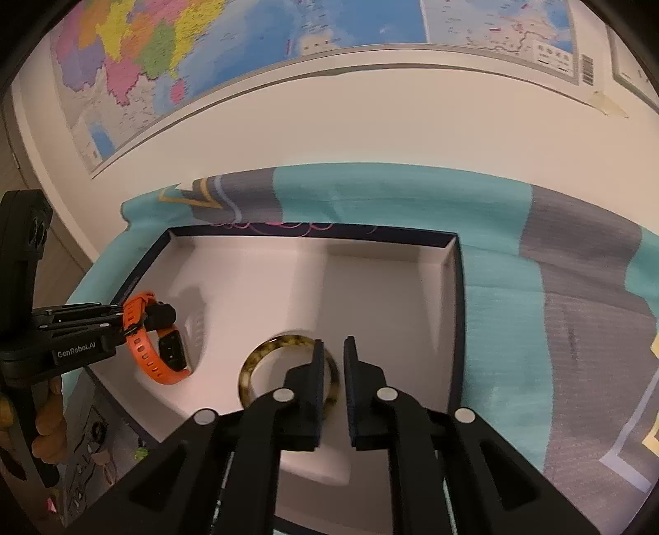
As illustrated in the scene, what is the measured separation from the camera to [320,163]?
23.3 centimetres

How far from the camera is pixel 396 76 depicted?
147mm

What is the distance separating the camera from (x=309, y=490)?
100 mm

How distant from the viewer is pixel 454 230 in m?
0.208

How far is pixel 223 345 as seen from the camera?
16.9 cm

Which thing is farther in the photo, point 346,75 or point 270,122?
point 270,122

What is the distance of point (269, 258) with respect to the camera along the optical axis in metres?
0.216

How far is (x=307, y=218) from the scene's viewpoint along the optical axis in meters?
0.267

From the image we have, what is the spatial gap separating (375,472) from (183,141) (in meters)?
0.398

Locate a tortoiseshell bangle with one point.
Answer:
[255, 362]

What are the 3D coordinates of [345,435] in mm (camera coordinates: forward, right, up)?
(118, 8, -81)

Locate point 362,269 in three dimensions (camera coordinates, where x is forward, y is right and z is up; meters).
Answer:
(0.188, 0.023, 0.011)

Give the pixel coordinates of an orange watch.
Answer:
[161, 354]

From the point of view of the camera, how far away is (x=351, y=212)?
0.241 m

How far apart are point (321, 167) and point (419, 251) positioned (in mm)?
130

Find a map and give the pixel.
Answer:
[206, 50]

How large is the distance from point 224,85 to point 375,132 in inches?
6.69

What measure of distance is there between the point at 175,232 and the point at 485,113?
334 mm

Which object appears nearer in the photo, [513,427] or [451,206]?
[513,427]

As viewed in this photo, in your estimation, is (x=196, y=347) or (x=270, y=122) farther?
(x=270, y=122)
